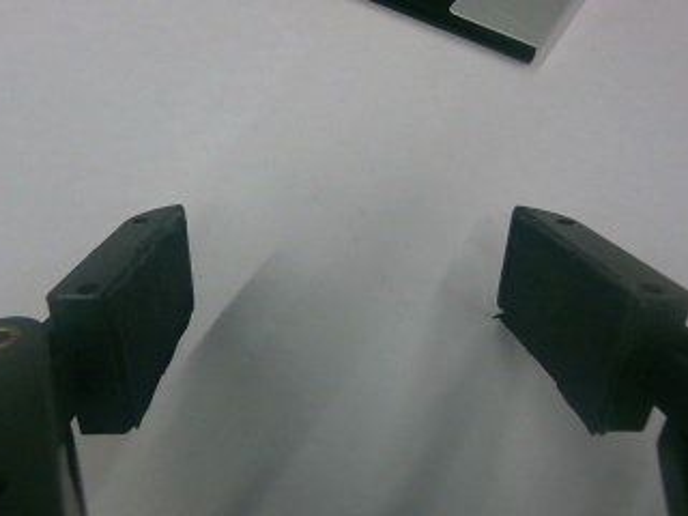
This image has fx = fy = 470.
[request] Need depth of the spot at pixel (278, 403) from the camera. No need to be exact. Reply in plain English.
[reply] Approximately 101 millimeters.
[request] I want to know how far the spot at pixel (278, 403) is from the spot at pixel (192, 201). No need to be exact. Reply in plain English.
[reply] roughly 59 millimeters
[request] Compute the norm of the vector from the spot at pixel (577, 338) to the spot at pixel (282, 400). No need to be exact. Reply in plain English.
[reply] Estimated: 59 millimeters.
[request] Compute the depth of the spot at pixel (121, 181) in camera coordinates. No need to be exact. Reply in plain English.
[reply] Looks like 127 millimeters.
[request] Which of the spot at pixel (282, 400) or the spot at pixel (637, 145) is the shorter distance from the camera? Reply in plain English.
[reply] Closer: the spot at pixel (282, 400)
